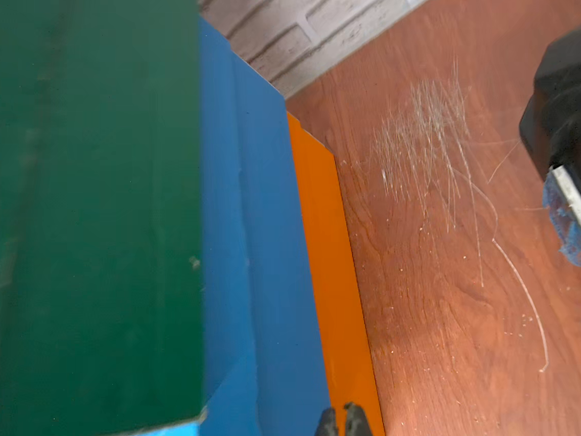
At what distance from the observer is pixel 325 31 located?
0.508m

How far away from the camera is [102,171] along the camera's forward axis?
16.5 centimetres

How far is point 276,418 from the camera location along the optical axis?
8.04 inches

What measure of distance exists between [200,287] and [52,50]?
11.4cm

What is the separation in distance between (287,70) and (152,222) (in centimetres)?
44.6

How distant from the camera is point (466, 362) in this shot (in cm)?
29.0

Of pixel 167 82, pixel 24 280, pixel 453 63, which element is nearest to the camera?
pixel 24 280

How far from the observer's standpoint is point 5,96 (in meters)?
0.147

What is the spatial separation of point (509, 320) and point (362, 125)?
27.6cm

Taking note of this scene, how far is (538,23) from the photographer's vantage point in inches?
12.79

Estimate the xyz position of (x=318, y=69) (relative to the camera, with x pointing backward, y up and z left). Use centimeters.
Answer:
(-52.8, 20.7, -4.6)

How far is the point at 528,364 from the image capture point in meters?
0.257

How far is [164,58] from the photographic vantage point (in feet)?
0.725

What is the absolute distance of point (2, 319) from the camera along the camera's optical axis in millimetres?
120

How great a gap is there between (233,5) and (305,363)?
43.6 cm

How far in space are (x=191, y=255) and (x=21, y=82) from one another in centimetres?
9.0

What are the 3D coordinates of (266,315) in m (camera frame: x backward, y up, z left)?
(-0.227, -0.059, 0.014)

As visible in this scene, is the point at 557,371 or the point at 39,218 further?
the point at 557,371

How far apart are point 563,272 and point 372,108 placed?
0.282 metres

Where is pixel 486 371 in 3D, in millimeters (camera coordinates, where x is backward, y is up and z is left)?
(-277, -128, -175)

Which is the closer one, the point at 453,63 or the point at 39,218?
the point at 39,218

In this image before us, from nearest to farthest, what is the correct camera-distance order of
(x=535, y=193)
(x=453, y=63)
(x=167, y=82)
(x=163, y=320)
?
(x=163, y=320), (x=167, y=82), (x=535, y=193), (x=453, y=63)
